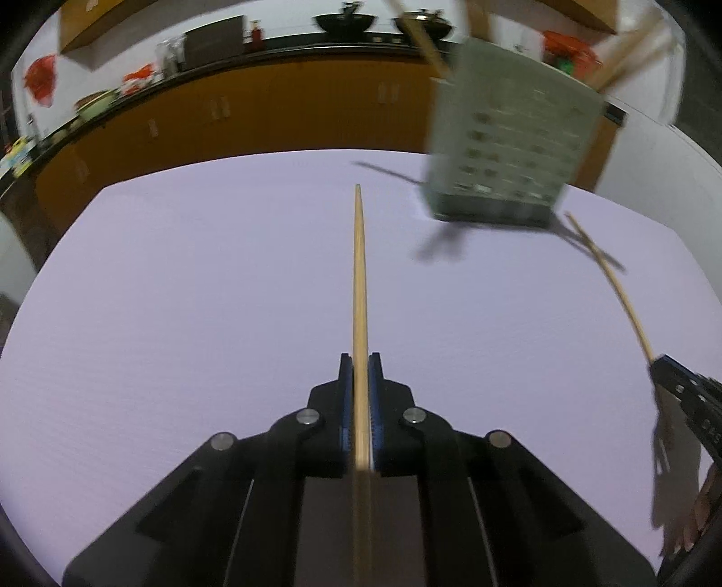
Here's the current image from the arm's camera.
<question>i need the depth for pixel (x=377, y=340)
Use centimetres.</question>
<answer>Roughly 14.4 centimetres from the viewpoint.</answer>
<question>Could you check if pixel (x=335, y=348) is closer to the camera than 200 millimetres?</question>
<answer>Yes.</answer>
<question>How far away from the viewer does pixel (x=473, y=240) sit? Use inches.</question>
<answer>Looks like 7.9 inches.</answer>
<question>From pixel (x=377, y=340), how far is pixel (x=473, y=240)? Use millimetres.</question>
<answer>Looks like 117 millimetres.</answer>
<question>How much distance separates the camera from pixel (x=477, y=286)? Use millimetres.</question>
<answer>Around 170 millimetres.</answer>
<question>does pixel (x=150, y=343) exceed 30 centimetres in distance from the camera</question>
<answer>No.</answer>
